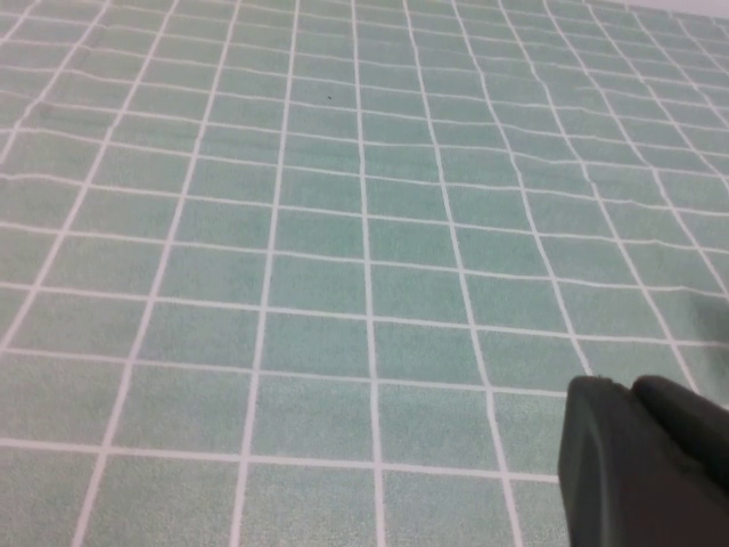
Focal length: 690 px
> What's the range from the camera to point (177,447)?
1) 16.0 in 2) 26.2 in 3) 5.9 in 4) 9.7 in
4
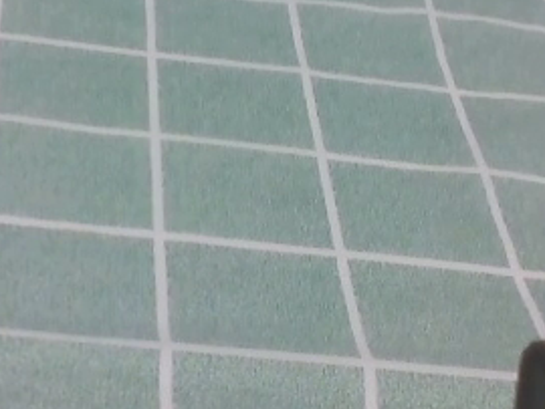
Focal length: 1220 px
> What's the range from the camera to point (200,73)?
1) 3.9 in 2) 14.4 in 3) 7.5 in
2
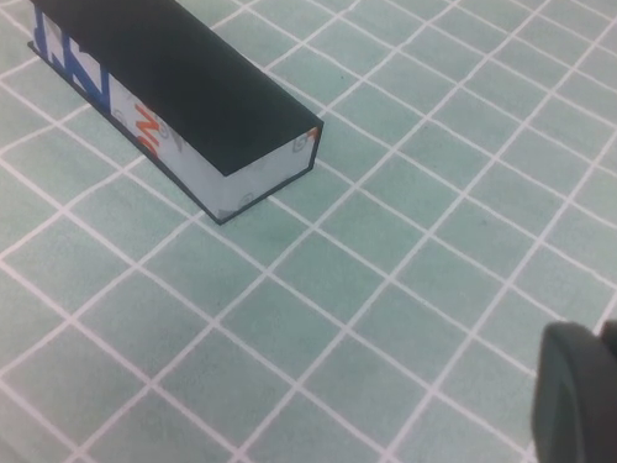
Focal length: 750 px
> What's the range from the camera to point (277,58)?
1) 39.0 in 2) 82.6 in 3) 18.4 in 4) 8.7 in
3
